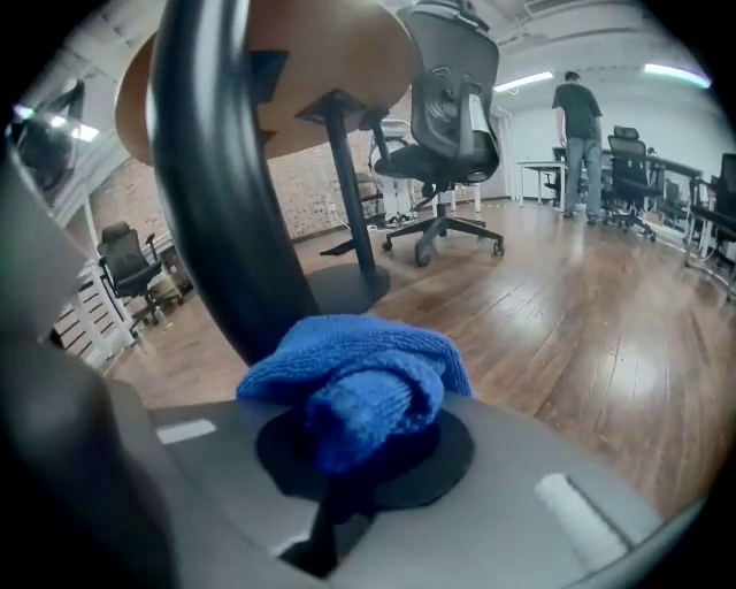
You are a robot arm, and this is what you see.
Operator: Determine whether point [520, 389] is positioned farther from the camera than point [308, 199].
Robot: No
Operator: Is point [489, 237] more in the foreground than point [432, 312]?
Robot: No
Operator: Where along the depth axis is point [313, 237], counting from the camera in cm? Reply in plain English.
Robot: Close to 251 centimetres.
